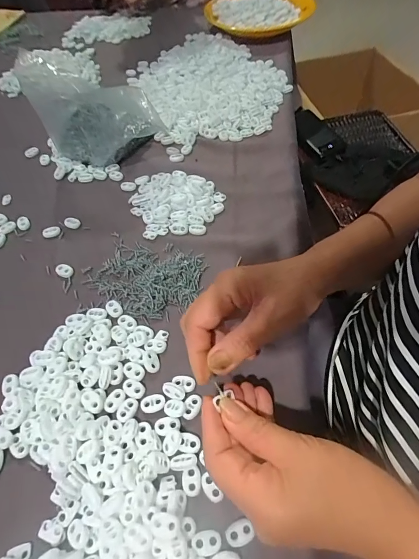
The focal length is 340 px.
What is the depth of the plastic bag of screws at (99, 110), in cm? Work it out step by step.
Endpoints: (17, 79), (166, 130)
Actual span ≈ 22.0 cm
Apparent span = sqrt((166 - 17)^2 + (130 - 79)^2) = 157 px
Distance = focal length * actual span / apparent span = 340 * 22.0 / 157 = 47.6 cm
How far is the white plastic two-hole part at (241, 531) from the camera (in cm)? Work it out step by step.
Endpoints: (227, 541), (252, 526)
Actual span ≈ 2.2 cm
Apparent span = sqrt((252 - 227)^2 + (541 - 526)^2) = 29 px
Distance = focal length * actual span / apparent span = 340 * 2.2 / 29 = 25.8 cm
